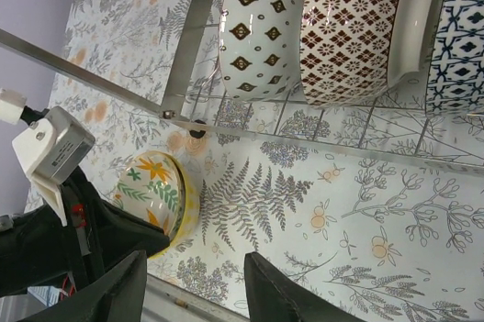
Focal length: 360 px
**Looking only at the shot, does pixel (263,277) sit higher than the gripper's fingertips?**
No.

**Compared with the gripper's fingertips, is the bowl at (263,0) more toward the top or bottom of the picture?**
The bowl at (263,0) is nearer the top of the picture than the gripper's fingertips.

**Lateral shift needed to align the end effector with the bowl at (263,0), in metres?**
0.045 m right to line up with the bowl at (263,0).

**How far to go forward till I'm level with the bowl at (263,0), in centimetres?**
Close to 16.8 cm.

